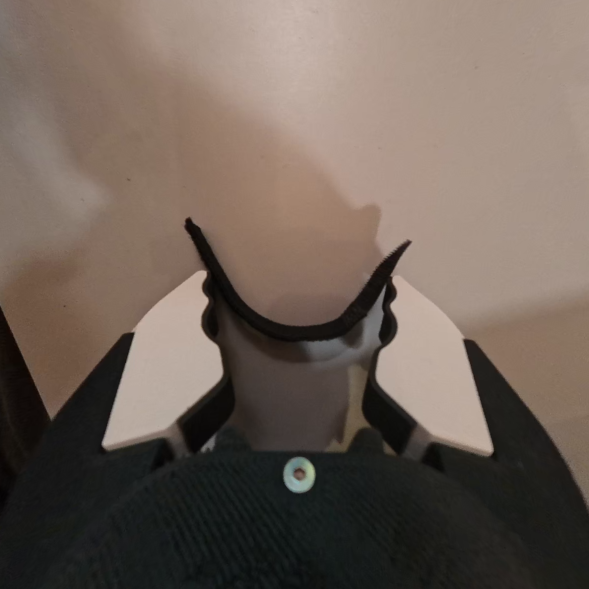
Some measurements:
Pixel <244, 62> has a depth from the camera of 13.3 cm.
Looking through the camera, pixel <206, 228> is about 14.2 cm away.
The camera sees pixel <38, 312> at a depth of 14.6 cm.
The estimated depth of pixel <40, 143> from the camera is 13.7 cm.
